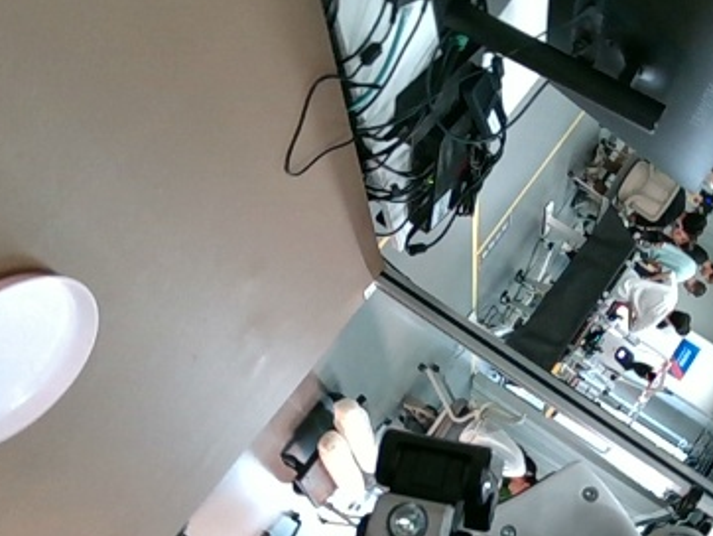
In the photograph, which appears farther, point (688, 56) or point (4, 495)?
point (688, 56)

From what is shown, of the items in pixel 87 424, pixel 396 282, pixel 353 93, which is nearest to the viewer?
pixel 87 424

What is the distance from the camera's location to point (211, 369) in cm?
109.7

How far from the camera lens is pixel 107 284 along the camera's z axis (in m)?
0.797

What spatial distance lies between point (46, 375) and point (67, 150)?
0.759ft

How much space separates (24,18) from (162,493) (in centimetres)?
81.2

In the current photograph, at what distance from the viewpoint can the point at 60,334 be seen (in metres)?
0.752

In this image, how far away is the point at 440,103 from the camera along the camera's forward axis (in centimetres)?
112.1

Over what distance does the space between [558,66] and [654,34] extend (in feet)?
0.410

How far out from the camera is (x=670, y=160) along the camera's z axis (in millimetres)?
1120

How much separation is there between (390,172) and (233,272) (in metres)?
0.308

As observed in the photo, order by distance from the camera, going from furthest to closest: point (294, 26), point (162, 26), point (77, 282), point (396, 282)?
point (396, 282) > point (294, 26) > point (77, 282) > point (162, 26)

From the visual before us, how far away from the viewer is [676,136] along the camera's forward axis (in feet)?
3.487

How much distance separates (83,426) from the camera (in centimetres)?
90.2

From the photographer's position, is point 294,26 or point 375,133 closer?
point 294,26

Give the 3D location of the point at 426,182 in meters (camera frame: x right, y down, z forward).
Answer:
(0.113, -0.134, 1.227)

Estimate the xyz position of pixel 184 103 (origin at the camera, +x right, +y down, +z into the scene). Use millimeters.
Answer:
(-153, -147, 741)

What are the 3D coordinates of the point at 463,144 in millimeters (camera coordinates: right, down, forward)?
(172, -193, 1222)

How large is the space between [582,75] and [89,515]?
0.864m

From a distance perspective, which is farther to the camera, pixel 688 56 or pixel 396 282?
pixel 396 282

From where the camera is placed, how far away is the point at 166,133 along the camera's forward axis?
74.3 cm

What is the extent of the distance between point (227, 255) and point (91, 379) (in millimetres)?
211

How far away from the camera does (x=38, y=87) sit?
603 millimetres
